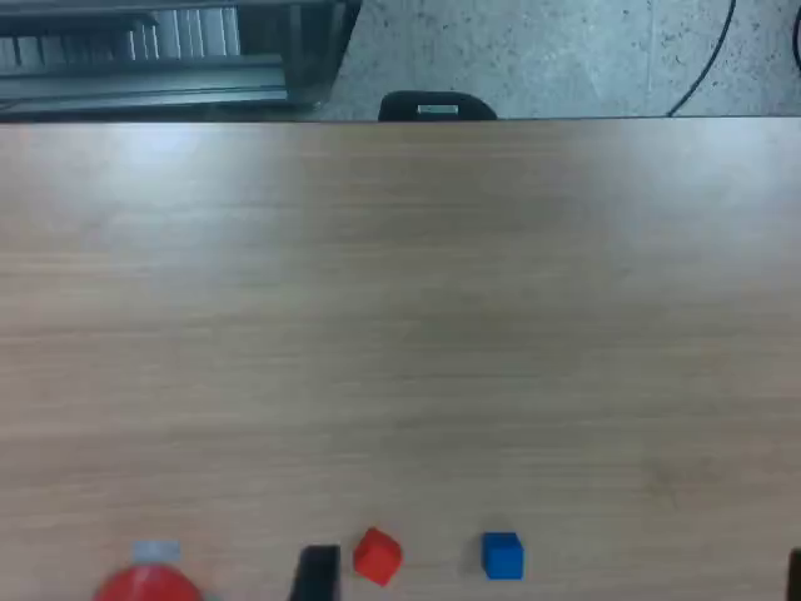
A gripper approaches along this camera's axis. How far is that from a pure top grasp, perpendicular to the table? approximately 11°
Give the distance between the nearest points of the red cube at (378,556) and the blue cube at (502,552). approximately 63 mm
